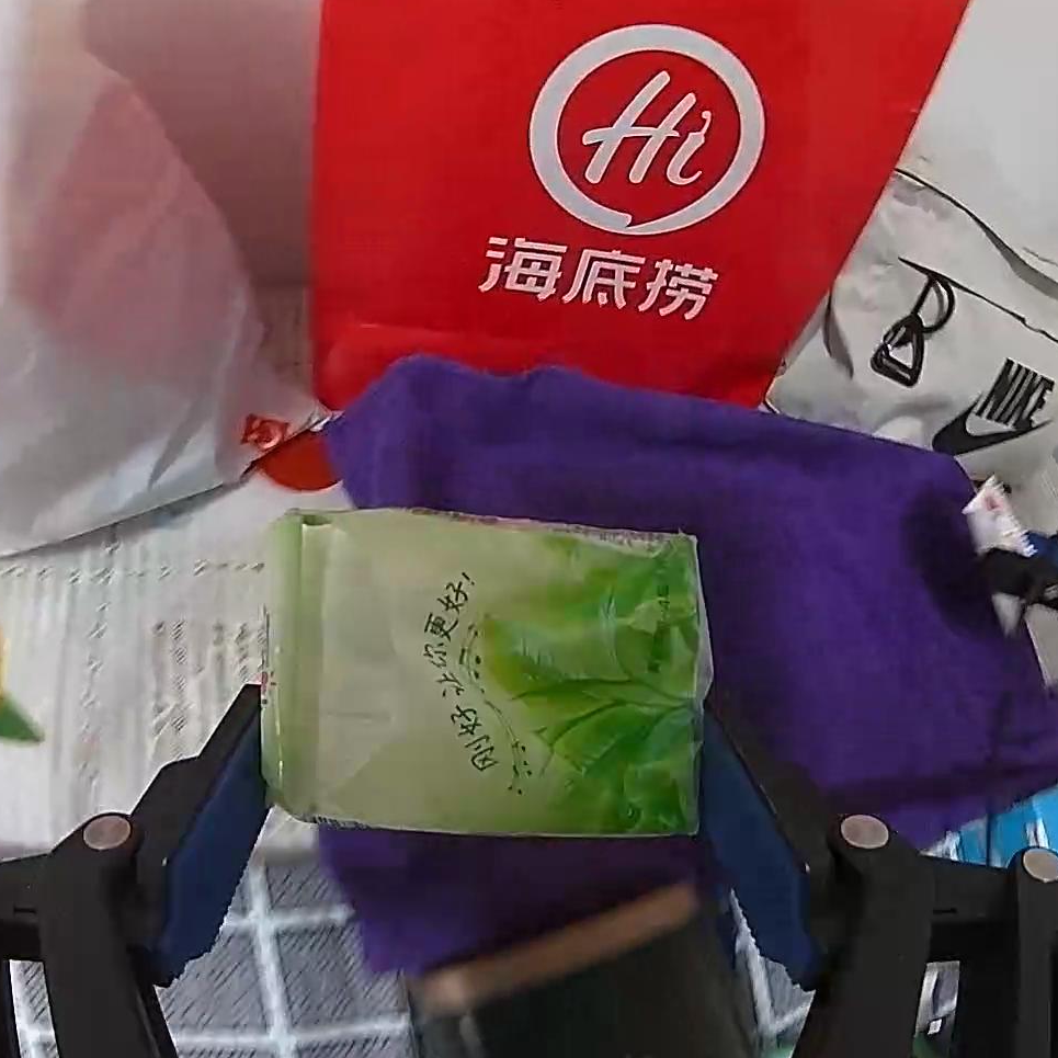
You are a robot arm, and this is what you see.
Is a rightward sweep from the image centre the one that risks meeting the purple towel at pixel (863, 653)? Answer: yes
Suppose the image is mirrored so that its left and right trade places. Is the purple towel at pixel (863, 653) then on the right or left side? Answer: left
